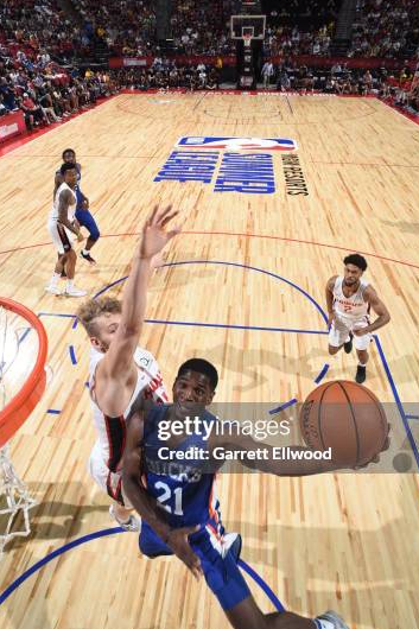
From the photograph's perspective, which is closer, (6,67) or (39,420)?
(39,420)

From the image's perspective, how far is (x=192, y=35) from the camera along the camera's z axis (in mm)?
25726

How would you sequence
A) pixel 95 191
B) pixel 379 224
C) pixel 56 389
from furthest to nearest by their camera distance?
pixel 95 191 → pixel 379 224 → pixel 56 389

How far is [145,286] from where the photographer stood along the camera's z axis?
65.2 inches

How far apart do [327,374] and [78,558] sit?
2.74m

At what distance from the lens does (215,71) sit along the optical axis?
897 inches

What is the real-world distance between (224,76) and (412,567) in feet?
81.5

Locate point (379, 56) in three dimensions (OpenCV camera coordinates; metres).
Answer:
(8.44, -12.85, 23.06)

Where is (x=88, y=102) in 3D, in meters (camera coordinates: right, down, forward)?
(-5.02, -8.76, 18.89)

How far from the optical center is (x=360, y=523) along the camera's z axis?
316 centimetres

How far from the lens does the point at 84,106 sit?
728 inches

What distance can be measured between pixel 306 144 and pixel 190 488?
1224 centimetres

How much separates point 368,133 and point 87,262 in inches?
429

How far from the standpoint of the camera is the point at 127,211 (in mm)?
8291

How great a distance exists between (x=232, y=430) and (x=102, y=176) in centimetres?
891

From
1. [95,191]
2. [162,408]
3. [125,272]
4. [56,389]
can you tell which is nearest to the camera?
[162,408]

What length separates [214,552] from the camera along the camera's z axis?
2.22 meters

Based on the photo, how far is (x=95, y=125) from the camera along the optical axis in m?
15.1

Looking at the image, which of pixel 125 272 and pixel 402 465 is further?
pixel 125 272

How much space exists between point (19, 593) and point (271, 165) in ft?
33.5

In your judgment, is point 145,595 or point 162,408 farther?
point 145,595

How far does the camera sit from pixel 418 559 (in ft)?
9.73

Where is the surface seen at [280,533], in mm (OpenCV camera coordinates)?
(479, 1476, 3090)
